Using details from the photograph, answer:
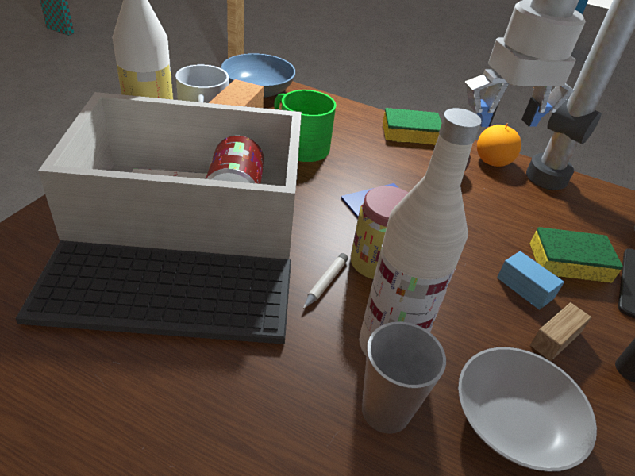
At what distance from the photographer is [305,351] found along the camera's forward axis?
1.970 ft

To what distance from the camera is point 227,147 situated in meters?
0.72

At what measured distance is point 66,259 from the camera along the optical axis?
64.6cm

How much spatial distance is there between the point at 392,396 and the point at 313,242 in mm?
308

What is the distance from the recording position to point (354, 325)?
636mm

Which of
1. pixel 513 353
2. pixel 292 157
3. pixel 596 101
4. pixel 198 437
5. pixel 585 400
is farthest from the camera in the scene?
pixel 596 101

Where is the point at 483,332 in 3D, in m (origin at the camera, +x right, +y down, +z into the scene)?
(0.207, 0.117, 0.650)

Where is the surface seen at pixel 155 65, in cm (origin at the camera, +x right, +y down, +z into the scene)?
(-23.5, -24.9, 75.3)

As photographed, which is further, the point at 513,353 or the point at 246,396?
the point at 513,353

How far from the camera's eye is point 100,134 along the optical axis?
0.76 meters

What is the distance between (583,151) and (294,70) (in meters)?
2.02

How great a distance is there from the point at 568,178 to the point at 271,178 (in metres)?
0.51

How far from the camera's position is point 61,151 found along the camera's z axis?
2.095ft

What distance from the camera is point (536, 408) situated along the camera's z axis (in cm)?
57.1

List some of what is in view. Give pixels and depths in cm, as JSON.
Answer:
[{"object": "marker", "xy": [326, 279], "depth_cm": 67.1}, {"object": "sponge", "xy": [575, 255], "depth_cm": 72.7}, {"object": "bottle", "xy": [424, 236], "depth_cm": 46.8}]

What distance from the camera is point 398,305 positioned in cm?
52.5

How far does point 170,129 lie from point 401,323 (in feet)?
1.56

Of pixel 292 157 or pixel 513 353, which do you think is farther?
pixel 292 157
